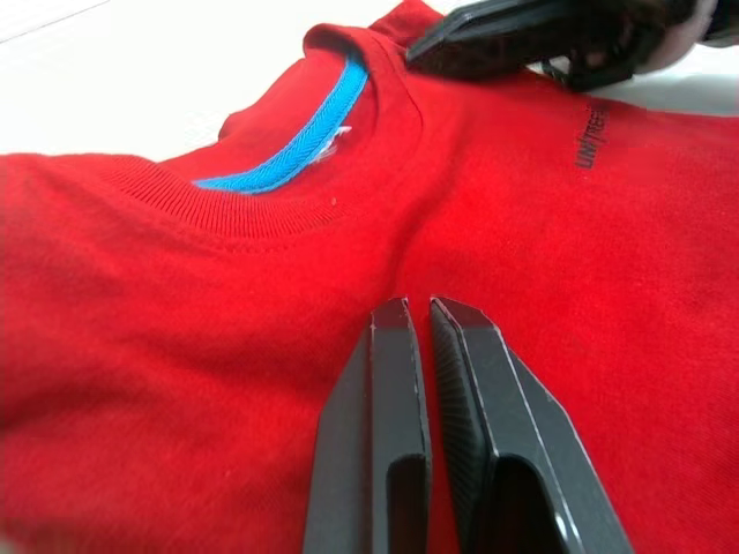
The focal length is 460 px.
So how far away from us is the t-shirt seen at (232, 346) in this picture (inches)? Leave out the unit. 3.5
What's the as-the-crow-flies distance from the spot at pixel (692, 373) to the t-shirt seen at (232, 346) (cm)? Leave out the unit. 9.6
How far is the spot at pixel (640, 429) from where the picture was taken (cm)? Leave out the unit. 8.8
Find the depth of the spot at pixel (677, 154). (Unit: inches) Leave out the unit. 5.7
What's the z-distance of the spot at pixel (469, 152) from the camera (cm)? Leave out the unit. 14.4
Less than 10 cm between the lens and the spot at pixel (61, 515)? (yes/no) yes
